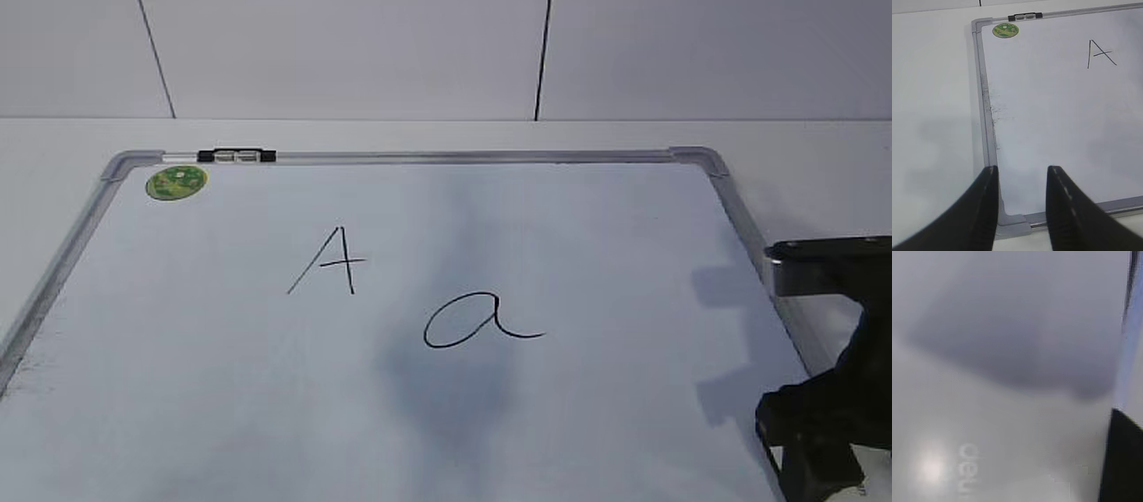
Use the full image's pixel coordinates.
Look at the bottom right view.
Depth of the spot at column 1078, row 256 from the viewer? Answer in a sentence.
Answer: The spot at column 1078, row 256 sits about 3.8 inches away.
Estimate depth: the eraser at column 975, row 357. Tell me briefly.
Answer: Depth: 3.9 inches.
What's the camera depth reading for the spot at column 1100, row 426? Tell me briefly.
Answer: Roughly 4.3 inches.
I'd like to know which is nearer the camera: the spot at column 1140, row 360 or the spot at column 1004, row 386. Tell me briefly.
Answer: The spot at column 1004, row 386, it seems.
What is the direct line distance between the spot at column 1004, row 386 and the eraser at column 975, row 357? Tell me briefly.
Answer: ~0.4 inches
what depth is the spot at column 1065, row 454 at
Answer in a sentence.
Answer: I'd estimate 4.4 inches.
what depth is the spot at column 1086, row 289 at
Tell me briefly.
Answer: Roughly 3.9 inches from the viewpoint.
Find the distance between the spot at column 1131, row 485 and the camera. Tell me briefly.
Answer: Estimated at 3.8 inches.
